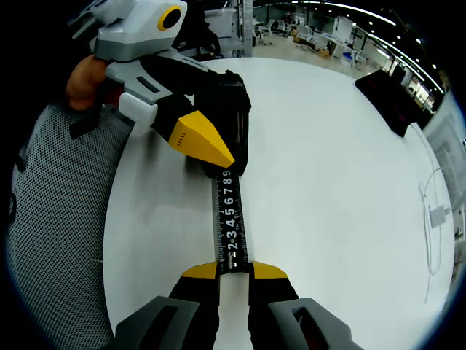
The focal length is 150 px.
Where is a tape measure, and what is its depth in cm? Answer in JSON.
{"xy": [228, 222], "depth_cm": 12.0}
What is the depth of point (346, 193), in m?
0.150
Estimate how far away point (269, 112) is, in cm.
21.4
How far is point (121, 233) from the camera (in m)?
0.138
